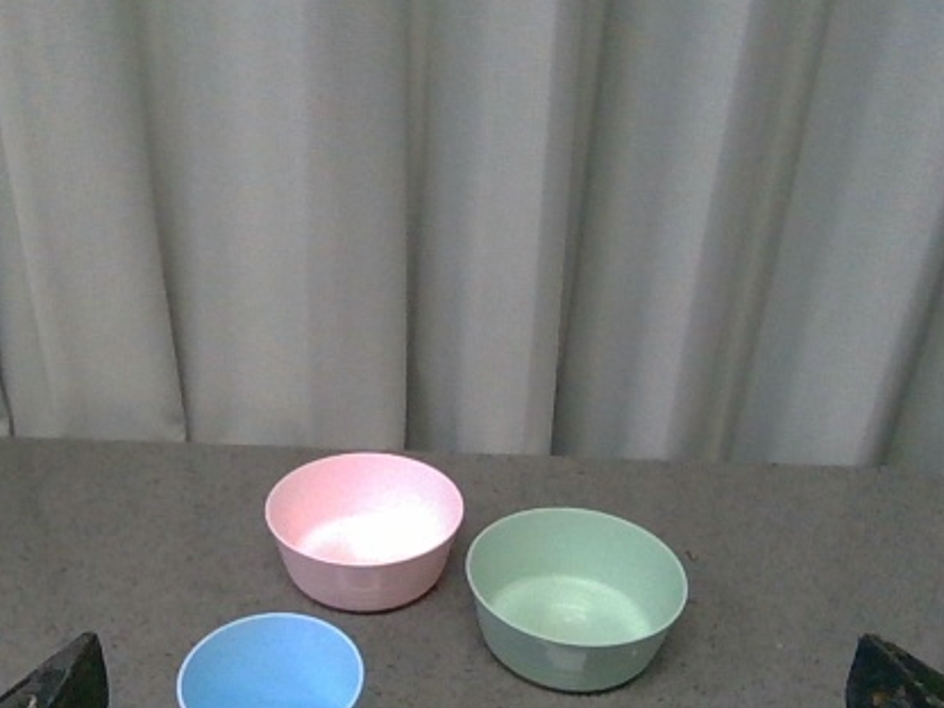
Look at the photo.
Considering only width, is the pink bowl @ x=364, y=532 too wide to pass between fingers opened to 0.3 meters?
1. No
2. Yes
1. No
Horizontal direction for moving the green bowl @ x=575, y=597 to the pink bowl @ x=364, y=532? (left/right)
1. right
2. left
2. left
